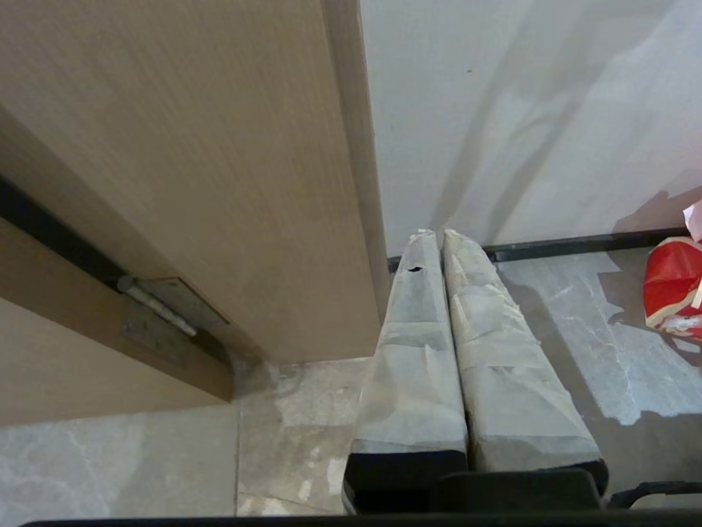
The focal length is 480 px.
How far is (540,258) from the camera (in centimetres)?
83.8

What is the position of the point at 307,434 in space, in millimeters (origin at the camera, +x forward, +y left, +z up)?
(748, 66, -266)

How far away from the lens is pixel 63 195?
370 millimetres

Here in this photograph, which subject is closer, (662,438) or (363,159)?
(363,159)

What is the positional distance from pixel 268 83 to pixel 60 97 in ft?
0.37

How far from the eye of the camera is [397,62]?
454 millimetres

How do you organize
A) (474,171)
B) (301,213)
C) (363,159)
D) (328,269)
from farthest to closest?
(474,171)
(328,269)
(301,213)
(363,159)

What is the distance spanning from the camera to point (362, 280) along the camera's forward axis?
505 millimetres

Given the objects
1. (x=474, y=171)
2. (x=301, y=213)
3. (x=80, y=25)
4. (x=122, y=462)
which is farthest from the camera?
(x=122, y=462)

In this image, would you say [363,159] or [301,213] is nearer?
[363,159]

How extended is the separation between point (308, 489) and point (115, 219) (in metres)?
0.50

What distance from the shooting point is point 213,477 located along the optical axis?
0.74m

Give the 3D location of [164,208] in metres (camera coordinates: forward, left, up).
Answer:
(0.376, 0.140, 0.041)

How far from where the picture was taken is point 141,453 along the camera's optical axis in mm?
764

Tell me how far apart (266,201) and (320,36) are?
0.15 metres

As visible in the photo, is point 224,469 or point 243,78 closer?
point 243,78

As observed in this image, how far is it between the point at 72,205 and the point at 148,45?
189mm

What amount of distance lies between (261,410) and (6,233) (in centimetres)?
48.5

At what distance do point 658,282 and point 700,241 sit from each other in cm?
12.6

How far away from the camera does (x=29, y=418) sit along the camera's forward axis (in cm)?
76.1

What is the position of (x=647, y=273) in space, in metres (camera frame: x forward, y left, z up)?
(0.785, -0.516, -0.017)

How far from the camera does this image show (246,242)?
1.392ft

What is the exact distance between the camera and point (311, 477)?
28.37 inches
